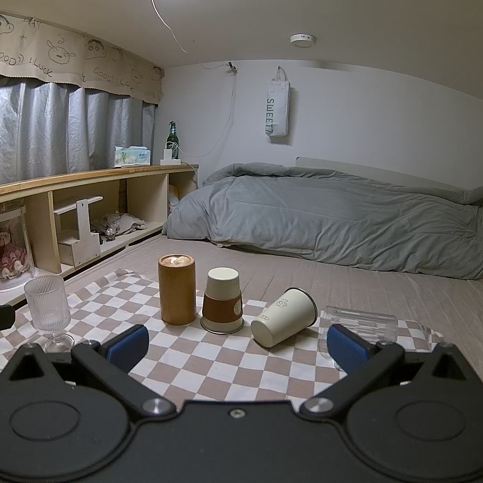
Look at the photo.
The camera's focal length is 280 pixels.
Query: From the camera's view, the white paper cup at column 292, row 312 is not on which side of the wooden cup at column 175, row 269: left or right?
Result: Left
Query: Sliding the white paper cup at column 292, row 312 away from the wooden cup at column 175, row 269? Push it right or left, as the camera sees it?
Result: Right
